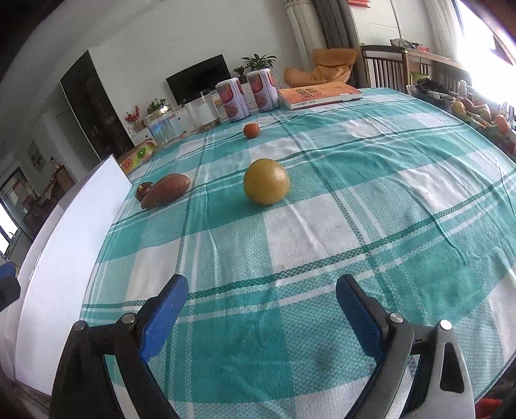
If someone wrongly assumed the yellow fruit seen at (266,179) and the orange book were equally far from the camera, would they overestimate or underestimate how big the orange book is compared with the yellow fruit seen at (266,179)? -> Underestimate
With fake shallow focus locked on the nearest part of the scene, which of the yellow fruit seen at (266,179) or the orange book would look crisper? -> The yellow fruit
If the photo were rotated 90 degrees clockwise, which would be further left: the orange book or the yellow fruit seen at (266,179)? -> The yellow fruit
